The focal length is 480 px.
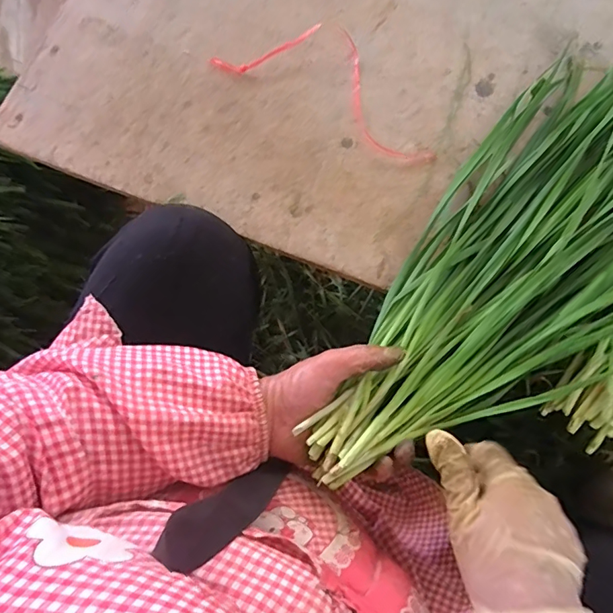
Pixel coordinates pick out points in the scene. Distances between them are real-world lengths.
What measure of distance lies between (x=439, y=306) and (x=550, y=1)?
0.346 metres

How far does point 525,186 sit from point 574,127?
0.252 feet

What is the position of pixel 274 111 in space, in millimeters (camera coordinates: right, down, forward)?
(-30, -184, 448)

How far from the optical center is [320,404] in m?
0.340

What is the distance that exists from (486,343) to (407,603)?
7.32 inches

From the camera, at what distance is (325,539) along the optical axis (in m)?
0.326

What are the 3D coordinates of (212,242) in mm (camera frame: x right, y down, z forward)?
(-72, -49, 365)

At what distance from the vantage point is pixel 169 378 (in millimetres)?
316

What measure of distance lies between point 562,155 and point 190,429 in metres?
0.387

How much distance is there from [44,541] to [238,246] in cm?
24.8

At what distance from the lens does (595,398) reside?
0.362m

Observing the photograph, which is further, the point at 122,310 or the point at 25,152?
the point at 25,152

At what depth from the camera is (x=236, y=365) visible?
0.346 meters

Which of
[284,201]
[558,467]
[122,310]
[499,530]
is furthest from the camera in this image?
[558,467]

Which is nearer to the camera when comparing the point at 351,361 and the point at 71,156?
the point at 351,361

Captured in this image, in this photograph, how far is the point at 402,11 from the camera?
47.2 centimetres

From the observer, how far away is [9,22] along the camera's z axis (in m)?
0.937

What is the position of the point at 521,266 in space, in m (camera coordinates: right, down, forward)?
(0.173, -0.032, 0.382)

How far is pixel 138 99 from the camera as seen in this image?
1.494 feet

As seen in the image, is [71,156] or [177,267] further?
[71,156]

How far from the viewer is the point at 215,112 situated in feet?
1.483

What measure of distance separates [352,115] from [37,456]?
0.373 meters

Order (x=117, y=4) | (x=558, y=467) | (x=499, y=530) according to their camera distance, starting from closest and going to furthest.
(x=499, y=530)
(x=117, y=4)
(x=558, y=467)
